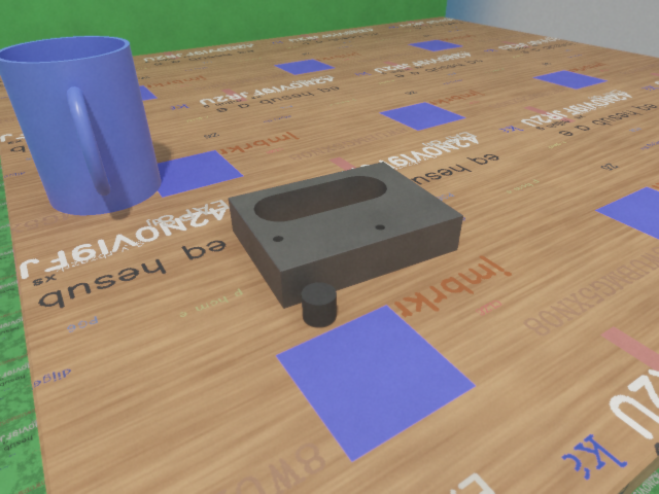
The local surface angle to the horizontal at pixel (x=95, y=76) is 90 degrees.
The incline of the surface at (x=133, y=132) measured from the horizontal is 90 degrees.
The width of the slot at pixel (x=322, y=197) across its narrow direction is 3.8 cm.
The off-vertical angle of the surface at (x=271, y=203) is 0 degrees.
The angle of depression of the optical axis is 34 degrees.
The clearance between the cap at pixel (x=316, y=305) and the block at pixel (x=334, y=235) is 0.6 cm.
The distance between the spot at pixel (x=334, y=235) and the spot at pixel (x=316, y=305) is 5.5 cm.
